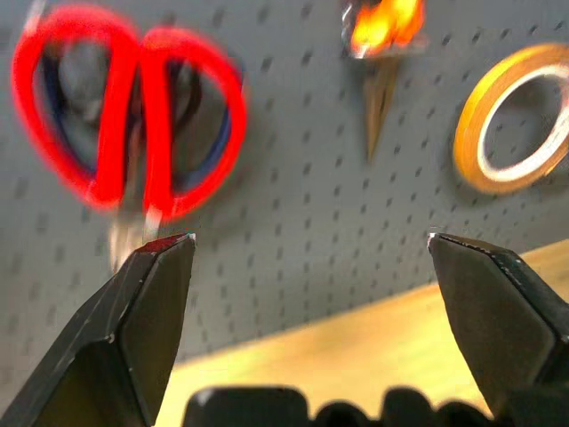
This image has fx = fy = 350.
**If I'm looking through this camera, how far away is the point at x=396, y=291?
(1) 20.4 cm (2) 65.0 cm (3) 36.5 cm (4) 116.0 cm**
3

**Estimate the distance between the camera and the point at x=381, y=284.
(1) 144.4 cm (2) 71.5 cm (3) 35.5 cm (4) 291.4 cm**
3

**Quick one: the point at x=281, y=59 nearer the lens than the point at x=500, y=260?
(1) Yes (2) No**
2

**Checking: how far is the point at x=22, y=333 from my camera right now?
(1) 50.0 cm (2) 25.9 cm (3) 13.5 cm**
2

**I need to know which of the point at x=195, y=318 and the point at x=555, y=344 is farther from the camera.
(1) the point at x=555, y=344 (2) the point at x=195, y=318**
2

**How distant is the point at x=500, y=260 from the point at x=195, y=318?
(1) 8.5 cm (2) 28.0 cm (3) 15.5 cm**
2

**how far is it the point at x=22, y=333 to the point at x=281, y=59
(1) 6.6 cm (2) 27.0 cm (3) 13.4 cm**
2

